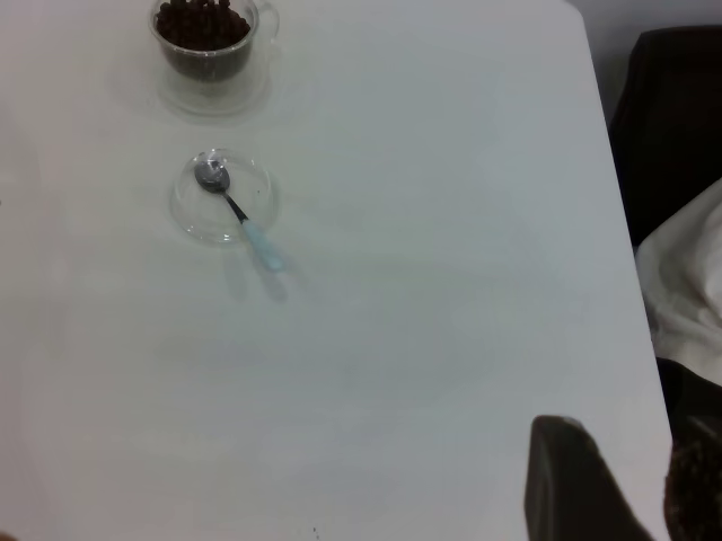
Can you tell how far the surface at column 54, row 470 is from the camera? approx. 0.437 meters
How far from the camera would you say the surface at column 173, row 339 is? approx. 0.489 meters
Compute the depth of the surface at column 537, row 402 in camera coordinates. approx. 0.493 meters
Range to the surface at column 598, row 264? approx. 0.559 meters
